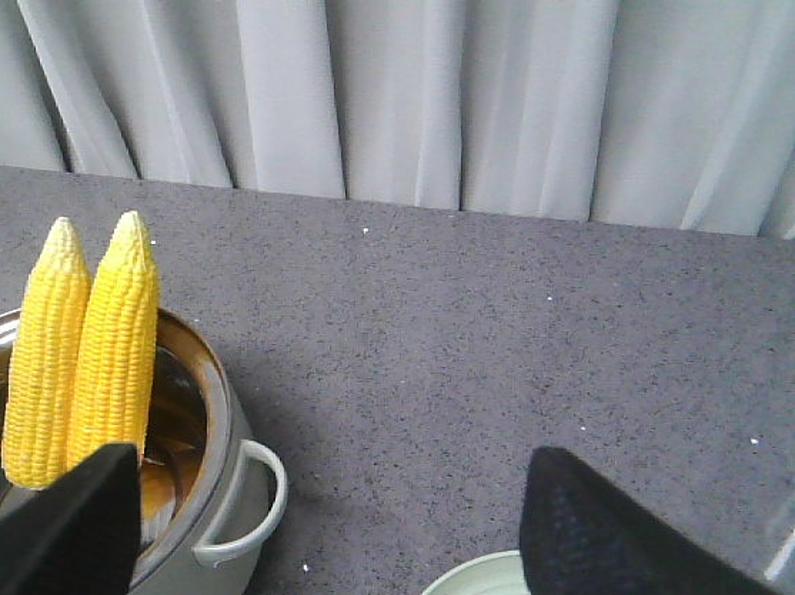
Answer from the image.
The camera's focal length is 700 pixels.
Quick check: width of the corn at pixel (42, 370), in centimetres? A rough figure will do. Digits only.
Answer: 4
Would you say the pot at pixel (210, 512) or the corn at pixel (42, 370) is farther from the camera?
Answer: corn
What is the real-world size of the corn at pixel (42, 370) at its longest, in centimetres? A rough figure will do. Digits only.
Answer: 18
